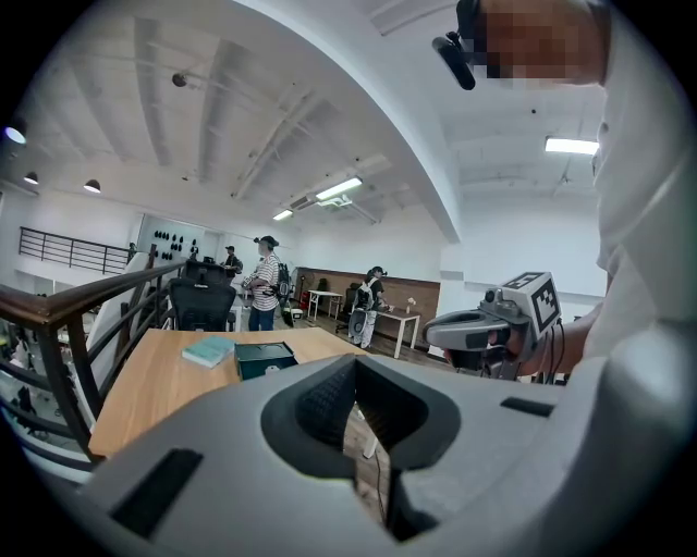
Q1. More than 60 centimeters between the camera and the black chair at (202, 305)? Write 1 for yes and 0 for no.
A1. 1

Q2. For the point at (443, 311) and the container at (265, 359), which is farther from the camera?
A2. The point at (443, 311)

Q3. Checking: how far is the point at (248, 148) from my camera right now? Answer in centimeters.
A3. 259 centimeters

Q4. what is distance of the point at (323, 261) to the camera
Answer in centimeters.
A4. 516 centimeters

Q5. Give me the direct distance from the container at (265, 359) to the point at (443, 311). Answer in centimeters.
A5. 297 centimeters

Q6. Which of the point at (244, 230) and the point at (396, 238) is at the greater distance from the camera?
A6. The point at (244, 230)

